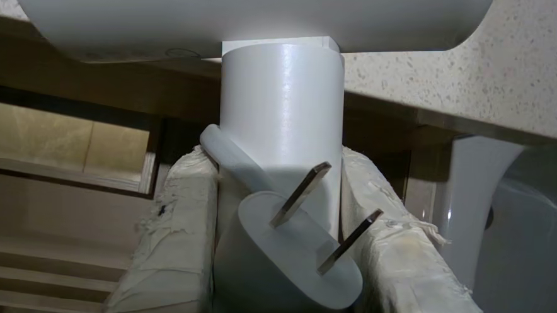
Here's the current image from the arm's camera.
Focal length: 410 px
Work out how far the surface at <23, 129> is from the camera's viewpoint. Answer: approx. 0.803m
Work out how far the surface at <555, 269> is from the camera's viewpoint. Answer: approx. 1.015m
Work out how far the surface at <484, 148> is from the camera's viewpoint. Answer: approx. 0.632m
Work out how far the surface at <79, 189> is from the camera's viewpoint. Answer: approx. 0.774m
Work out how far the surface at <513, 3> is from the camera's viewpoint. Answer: approx. 0.363m
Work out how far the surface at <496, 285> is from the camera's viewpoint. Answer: approx. 0.982m
